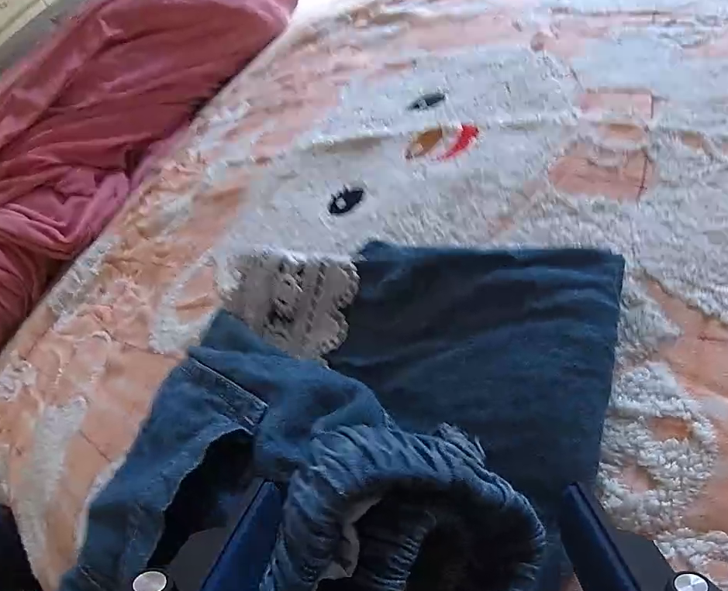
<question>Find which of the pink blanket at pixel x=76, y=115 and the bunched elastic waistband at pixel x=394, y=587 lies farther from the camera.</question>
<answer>the pink blanket</answer>
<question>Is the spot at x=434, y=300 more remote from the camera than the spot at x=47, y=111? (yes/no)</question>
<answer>no</answer>
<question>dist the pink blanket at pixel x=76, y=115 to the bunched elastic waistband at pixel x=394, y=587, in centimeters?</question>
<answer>86.5 centimeters</answer>
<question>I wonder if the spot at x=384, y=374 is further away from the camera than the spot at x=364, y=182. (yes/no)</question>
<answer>no</answer>
